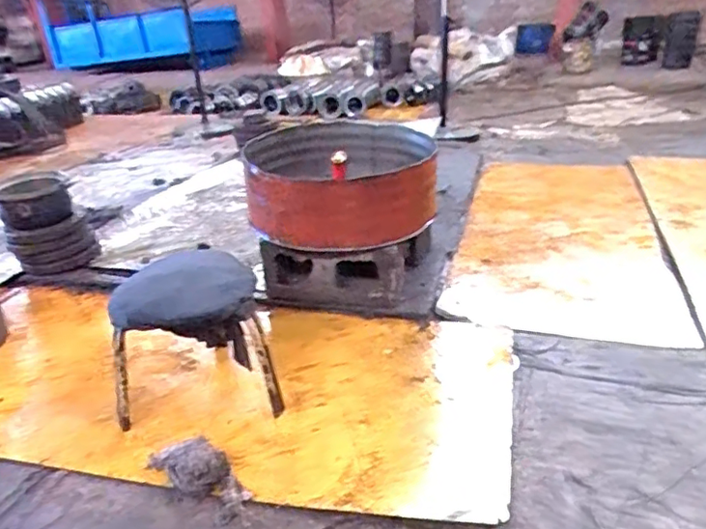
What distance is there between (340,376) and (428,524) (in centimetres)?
43.6

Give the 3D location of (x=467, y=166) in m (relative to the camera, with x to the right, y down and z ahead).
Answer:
(0.514, -0.439, 2.653)

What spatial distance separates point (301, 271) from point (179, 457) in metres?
0.605

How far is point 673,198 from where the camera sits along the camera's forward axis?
2.137 m

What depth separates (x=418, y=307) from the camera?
1493 millimetres

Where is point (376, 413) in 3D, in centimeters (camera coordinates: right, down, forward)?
(4.6, 29.8, 118.4)

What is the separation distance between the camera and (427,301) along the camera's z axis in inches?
59.73

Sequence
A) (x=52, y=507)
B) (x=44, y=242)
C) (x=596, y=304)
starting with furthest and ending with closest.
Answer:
(x=44, y=242) > (x=596, y=304) > (x=52, y=507)

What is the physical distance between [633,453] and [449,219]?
3.615ft

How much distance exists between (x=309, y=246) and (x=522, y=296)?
0.574 m

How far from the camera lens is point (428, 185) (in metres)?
1.464

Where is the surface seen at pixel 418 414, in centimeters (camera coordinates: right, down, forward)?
(13.0, 29.6, 117.0)

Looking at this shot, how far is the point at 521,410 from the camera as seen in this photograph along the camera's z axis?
3.806 feet

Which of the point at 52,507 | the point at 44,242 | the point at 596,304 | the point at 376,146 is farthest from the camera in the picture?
the point at 44,242

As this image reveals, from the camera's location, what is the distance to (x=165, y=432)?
123.1 centimetres

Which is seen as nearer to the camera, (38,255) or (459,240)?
(459,240)

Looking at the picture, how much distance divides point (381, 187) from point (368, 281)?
0.819ft

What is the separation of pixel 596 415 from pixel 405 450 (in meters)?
0.374

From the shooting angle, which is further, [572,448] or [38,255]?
[38,255]

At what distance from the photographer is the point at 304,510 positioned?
3.253ft

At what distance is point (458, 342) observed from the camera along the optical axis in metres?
1.376

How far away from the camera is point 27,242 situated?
2079 mm

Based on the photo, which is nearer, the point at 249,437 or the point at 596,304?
the point at 249,437
